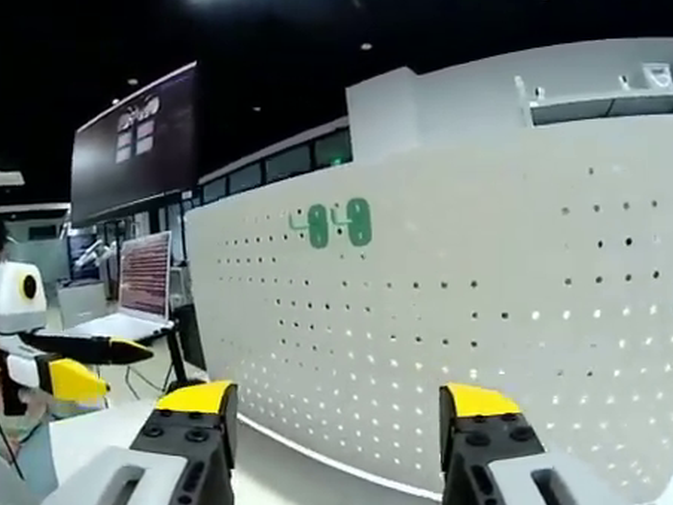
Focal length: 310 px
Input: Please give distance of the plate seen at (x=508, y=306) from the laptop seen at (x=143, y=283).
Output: 35.7 inches
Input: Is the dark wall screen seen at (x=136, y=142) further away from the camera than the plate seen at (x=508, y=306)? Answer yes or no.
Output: yes
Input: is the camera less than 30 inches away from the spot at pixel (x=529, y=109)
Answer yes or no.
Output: no
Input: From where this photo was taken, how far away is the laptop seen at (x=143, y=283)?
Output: 31.4 inches
